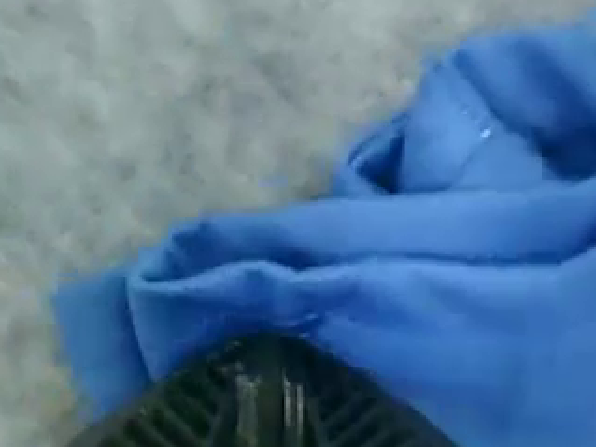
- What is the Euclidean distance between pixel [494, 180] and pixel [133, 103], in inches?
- About 2.1 inches apart.
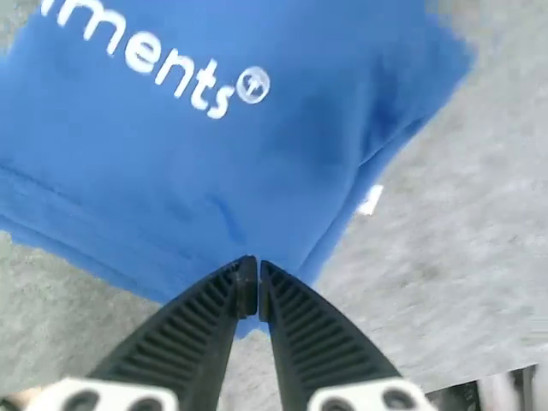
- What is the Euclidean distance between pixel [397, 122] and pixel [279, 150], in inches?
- About 2.5 inches apart.
